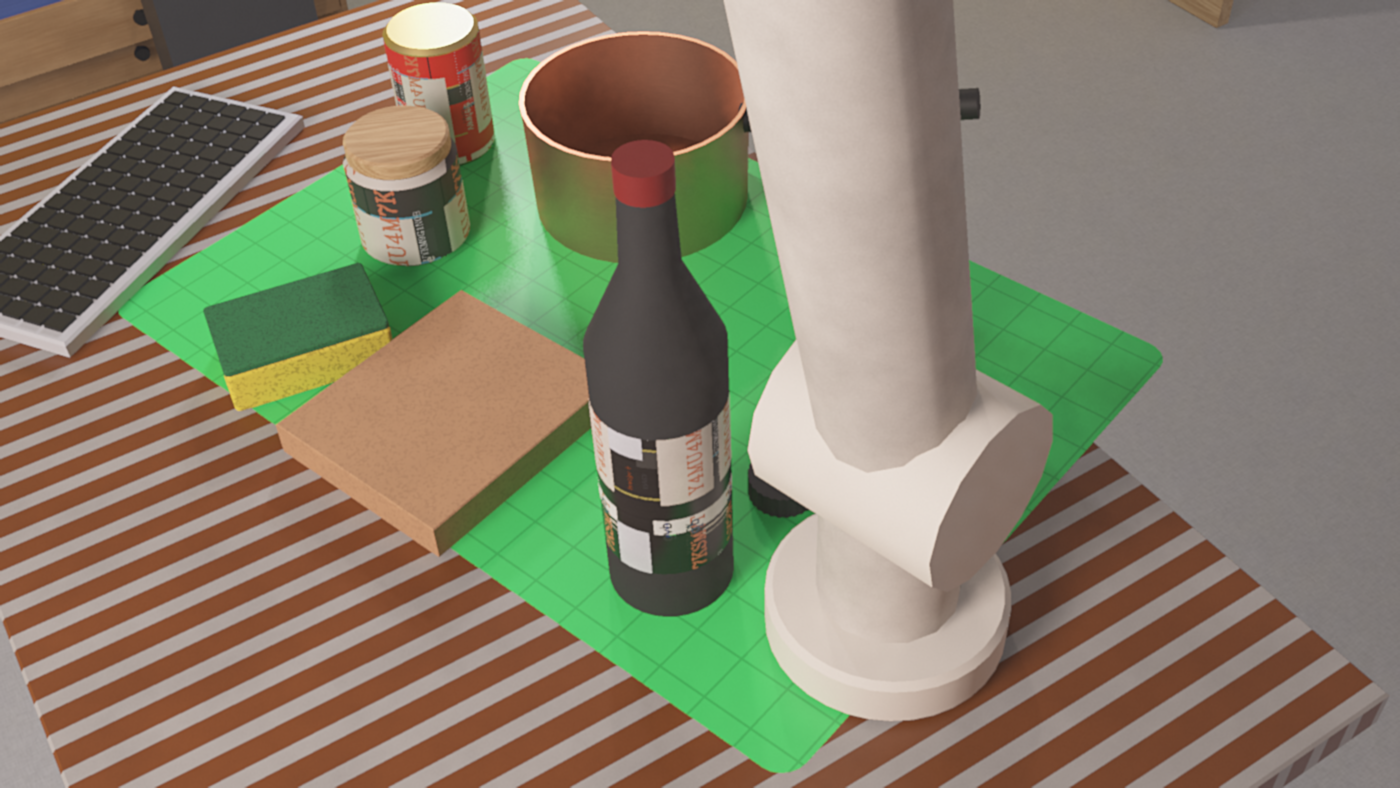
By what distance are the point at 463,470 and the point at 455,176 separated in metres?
0.263

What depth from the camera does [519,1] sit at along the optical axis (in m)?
1.407

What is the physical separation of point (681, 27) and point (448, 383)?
2.152 metres

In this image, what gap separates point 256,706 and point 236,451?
0.208 meters

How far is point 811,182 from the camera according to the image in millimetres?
574

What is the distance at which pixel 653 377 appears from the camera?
29.99 inches

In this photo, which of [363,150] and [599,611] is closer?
[599,611]

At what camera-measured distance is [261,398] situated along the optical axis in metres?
1.028

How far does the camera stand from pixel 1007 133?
2.733 meters

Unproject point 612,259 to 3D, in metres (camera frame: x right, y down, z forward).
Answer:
(-0.065, -0.100, 1.128)

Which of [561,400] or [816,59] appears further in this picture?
[561,400]

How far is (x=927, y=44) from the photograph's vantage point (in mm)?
531

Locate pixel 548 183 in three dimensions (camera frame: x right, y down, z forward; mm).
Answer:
(-111, -154, 1112)

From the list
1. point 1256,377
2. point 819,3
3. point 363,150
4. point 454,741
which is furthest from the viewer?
point 1256,377

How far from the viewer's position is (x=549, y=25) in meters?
1.375

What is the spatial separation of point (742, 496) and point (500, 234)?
326 millimetres

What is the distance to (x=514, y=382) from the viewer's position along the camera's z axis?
1.003 m
